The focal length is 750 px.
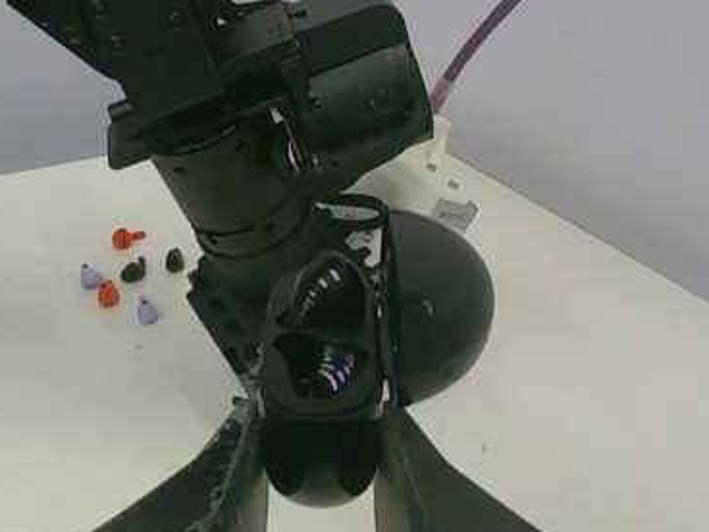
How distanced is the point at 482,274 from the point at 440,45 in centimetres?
77.0

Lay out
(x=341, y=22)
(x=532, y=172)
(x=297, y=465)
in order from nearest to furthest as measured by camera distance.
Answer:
(x=297, y=465) < (x=341, y=22) < (x=532, y=172)

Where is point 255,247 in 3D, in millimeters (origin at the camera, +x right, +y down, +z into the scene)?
(-46, -8, 349)

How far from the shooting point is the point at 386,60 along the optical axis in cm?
30.8

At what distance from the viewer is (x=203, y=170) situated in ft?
1.03

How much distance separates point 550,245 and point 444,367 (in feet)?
1.97

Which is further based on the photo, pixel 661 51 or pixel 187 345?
pixel 661 51

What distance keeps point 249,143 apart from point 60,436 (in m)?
0.23

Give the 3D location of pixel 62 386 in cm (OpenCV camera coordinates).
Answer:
(-18.4, 7.6, 46.0)

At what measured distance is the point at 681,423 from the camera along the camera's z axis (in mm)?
497

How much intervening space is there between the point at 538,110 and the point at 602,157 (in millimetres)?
86

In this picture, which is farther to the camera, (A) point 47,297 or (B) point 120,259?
(B) point 120,259

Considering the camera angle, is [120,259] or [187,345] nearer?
[187,345]

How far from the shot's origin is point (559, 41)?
2.381 feet

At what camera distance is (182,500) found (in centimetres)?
9.2

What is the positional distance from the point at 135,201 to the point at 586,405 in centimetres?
41.9

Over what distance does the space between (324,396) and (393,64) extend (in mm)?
220

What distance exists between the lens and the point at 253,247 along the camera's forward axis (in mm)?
349

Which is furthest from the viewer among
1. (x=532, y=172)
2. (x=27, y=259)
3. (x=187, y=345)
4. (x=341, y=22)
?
(x=532, y=172)

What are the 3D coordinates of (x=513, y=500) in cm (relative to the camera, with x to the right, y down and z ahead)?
(9.1, 13.4, 42.3)

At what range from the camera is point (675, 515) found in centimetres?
42.7

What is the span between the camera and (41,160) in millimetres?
802

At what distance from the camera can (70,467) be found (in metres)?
0.41
